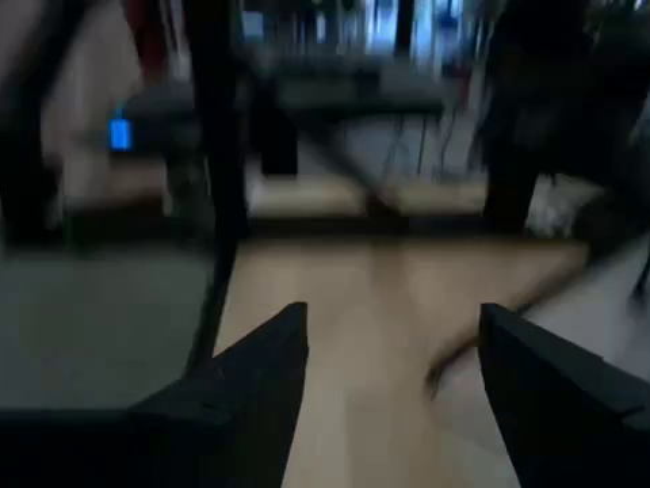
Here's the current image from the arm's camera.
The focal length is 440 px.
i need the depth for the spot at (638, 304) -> about 18.3 inches
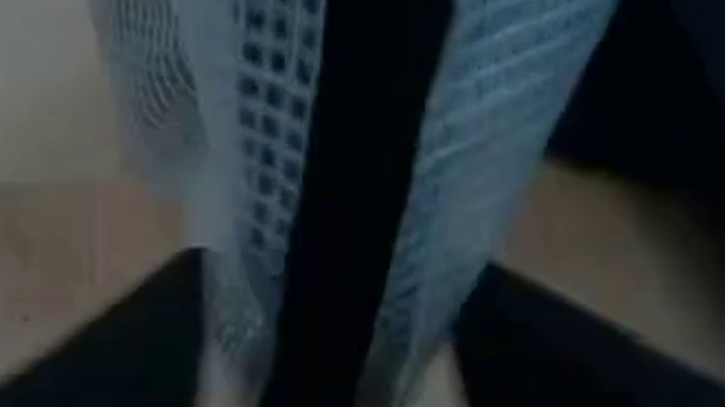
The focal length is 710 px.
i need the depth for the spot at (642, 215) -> about 10.8 inches
